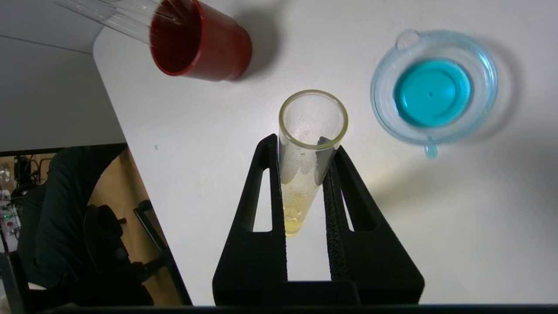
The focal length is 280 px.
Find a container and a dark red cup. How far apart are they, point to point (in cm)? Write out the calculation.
Container: at (486, 74), depth ≈ 23.4 cm
Dark red cup: at (209, 39), depth ≈ 27.2 cm
Offset in the image plane ≈ 24.6 cm
Depth offset = 27.2 − 23.4 = 3.8 cm
Straight-line distance = √(offset in the image plane² + depth offset²) = √(24.6² + 3.8²) = 24.9 cm
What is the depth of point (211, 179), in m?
0.401
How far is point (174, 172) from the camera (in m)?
0.438
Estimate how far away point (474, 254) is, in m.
0.250
